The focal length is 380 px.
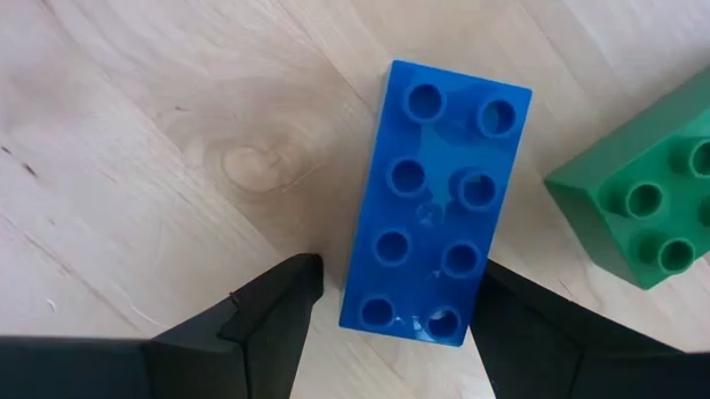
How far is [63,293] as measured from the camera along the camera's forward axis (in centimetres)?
10.6

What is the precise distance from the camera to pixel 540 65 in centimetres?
9.9

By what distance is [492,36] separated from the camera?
0.319ft

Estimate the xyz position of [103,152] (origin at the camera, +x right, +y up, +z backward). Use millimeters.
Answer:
(-68, 13, -100)

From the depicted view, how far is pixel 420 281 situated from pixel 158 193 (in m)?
0.073

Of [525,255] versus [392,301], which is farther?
[525,255]

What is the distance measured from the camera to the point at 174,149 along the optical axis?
0.328ft

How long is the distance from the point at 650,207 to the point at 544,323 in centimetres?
4.6

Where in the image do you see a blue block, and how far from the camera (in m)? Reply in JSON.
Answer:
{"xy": [434, 251], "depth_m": 0.085}

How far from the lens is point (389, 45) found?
0.097 m

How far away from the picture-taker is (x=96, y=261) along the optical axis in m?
0.104

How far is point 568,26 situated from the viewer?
97 mm

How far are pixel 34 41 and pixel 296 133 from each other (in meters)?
0.070

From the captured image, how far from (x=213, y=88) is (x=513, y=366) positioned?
0.316 ft

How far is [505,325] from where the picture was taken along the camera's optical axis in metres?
0.078

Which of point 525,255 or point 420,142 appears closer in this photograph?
point 420,142

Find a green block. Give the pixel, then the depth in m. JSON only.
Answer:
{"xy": [651, 192], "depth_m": 0.086}

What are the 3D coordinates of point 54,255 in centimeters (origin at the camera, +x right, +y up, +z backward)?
(-8.5, -1.6, -10.4)
